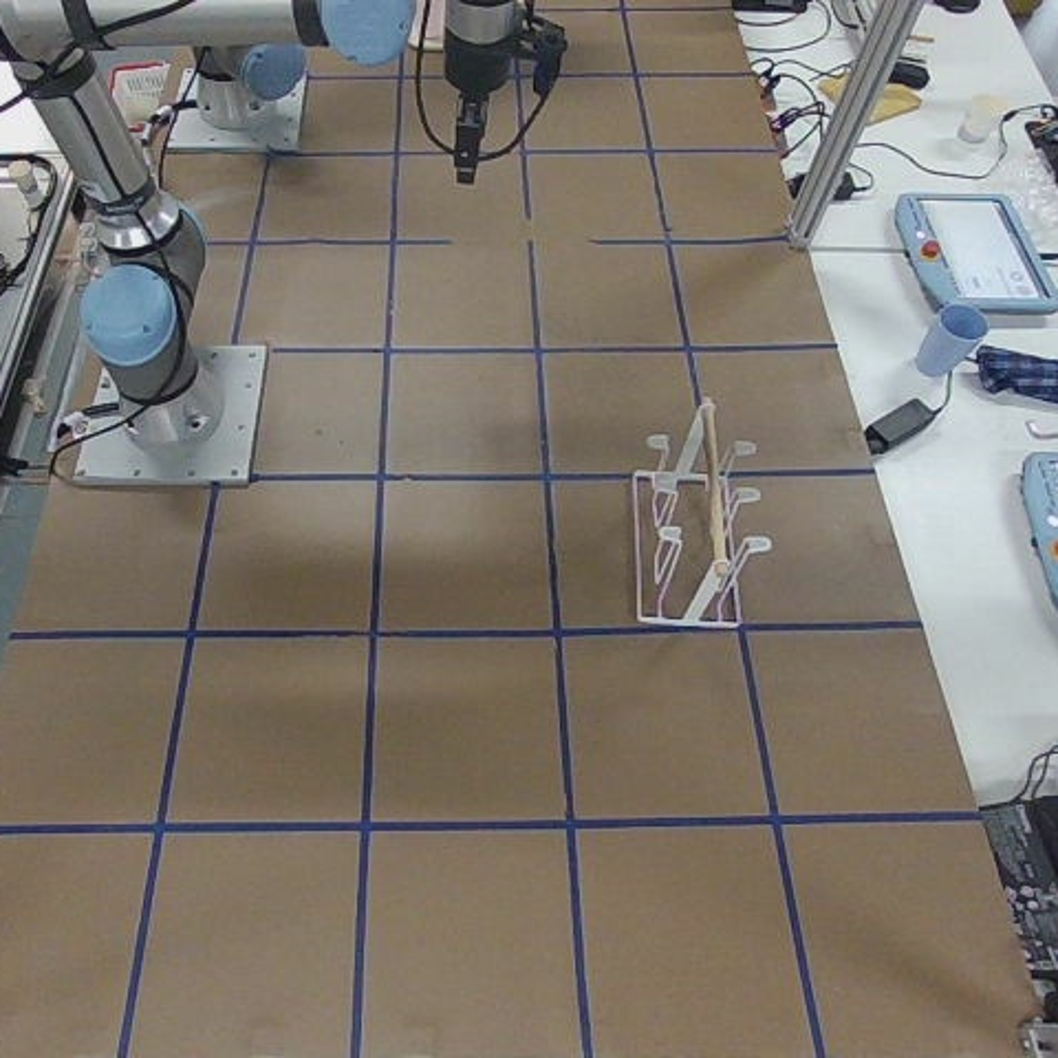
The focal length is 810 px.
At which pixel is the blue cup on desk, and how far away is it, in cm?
(959, 327), 131.2 cm
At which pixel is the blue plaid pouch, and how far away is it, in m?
(1039, 380), 1.310 m
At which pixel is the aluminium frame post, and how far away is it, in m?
(882, 49), 1.107 m
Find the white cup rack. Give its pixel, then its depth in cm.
(686, 541), 111.8 cm
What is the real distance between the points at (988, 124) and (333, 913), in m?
1.854
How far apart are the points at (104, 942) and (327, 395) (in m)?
0.772
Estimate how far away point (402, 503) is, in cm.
115.8
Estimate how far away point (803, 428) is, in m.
1.217
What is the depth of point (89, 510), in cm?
115.4
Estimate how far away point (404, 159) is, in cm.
152.6
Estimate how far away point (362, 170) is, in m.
1.512
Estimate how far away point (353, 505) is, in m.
1.154
